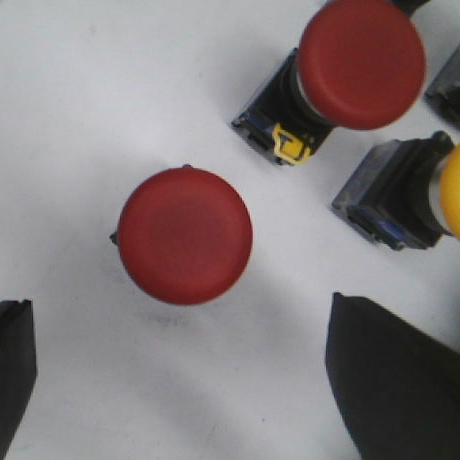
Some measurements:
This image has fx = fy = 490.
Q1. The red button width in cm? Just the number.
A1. 3.8

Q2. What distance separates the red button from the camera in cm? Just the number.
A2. 13.5

